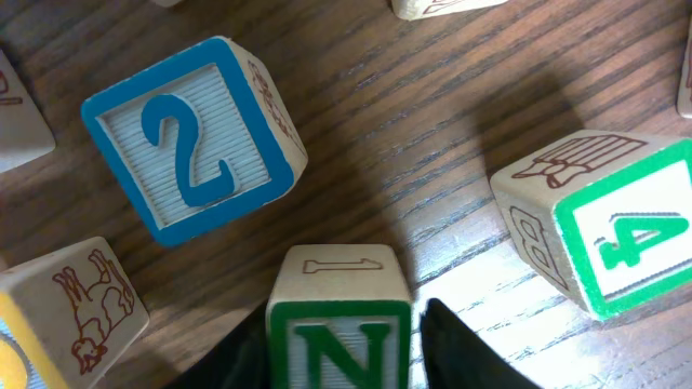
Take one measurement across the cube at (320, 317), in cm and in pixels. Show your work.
Actual size ≈ 2.9 cm
Opposite edges: (267, 317), (410, 317)
Size in the image = 410 - 267 = 143 px
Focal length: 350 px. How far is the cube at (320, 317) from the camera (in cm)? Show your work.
Distance = focal length * actual size / size in the image = 350 * 2.9 / 143 = 7.1 cm
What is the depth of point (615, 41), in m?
0.09
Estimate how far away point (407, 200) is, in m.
0.10
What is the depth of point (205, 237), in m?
0.10
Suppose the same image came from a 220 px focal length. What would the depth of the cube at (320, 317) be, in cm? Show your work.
Distance = focal length * actual size / size in the image = 220 * 2.9 / 143 = 4.5 cm
